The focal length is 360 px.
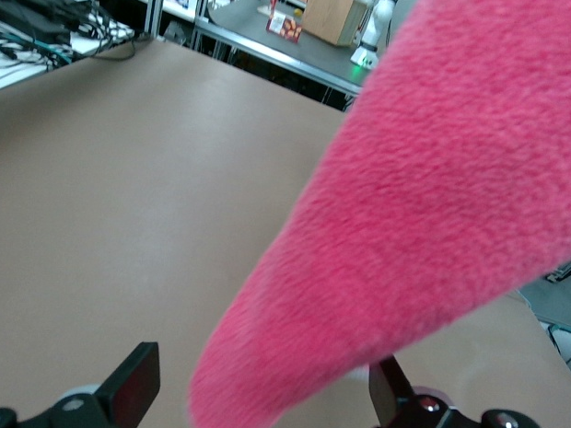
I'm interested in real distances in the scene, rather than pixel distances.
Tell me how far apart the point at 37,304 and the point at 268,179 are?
0.503 m

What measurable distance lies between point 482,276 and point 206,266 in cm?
49.3

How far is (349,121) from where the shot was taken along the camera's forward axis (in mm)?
118

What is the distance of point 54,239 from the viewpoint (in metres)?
0.492

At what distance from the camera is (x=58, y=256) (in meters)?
0.475

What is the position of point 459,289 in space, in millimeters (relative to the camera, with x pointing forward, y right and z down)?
(106, 52, 23)

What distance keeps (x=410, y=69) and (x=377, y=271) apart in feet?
0.205

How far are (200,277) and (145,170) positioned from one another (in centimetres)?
26.8

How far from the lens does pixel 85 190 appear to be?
58.2cm

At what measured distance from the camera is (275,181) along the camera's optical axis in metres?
0.812

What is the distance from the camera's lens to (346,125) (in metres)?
0.118

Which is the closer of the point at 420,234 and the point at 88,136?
the point at 420,234

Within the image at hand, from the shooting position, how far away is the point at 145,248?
1.770 ft

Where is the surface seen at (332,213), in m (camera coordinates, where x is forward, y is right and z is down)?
(0.118, 0.016, 0.000)

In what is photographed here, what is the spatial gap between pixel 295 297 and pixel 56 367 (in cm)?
37.5

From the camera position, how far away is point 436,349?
601mm

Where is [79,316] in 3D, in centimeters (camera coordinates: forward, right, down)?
(42.6, -24.7, 12.3)

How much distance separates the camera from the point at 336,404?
0.473 meters

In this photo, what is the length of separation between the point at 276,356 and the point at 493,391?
1.991 feet

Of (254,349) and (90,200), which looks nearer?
(254,349)

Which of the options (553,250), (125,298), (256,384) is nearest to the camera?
(553,250)

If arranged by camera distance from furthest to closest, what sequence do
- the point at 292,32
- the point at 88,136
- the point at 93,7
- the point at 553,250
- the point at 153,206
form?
the point at 292,32 → the point at 93,7 → the point at 88,136 → the point at 153,206 → the point at 553,250

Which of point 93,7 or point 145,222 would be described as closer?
point 145,222
